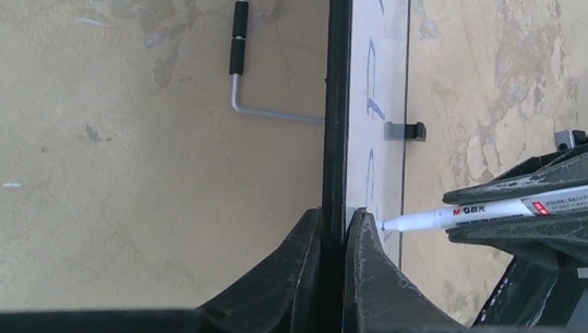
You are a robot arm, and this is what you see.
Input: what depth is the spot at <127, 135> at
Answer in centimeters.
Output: 34 cm
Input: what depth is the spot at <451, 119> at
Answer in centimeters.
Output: 45 cm
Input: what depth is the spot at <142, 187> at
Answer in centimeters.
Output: 34 cm
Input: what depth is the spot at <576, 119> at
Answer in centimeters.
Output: 53 cm
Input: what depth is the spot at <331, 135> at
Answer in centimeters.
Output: 12 cm
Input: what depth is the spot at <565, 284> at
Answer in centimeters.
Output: 51 cm
